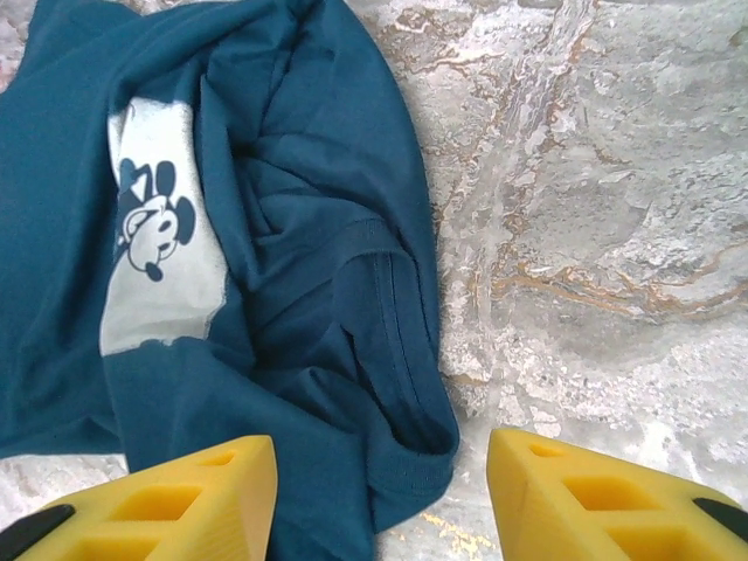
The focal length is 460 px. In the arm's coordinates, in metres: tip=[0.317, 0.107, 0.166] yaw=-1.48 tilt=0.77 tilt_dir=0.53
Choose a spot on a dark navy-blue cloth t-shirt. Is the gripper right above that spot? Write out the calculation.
Dark navy-blue cloth t-shirt: at (219, 269)
Spot straight below the gripper: (493, 415)
Gap right in the picture: about -0.151 m
Gap up in the picture: about 0.086 m
Picture right, in the arm's axes = (cos(yaw), sin(yaw)) = (cos(-1.48), sin(-1.48)) = (0.091, -0.996)
Picture up, in the arm's axes = (-sin(yaw), cos(yaw)) = (0.996, 0.091)
Move = gap right * picture right + gap up * picture up = -0.151 * (0.091, -0.996) + 0.086 * (0.996, 0.091) = (0.072, 0.158) m
Goal = tip + move = (0.317, 0.107) + (0.072, 0.158) = (0.389, 0.265) m
Length of the move = sqrt(0.072^2 + 0.158^2) = 0.174 m
Lined up (within 0.02 m)? 0.174 >= 0.02, so no
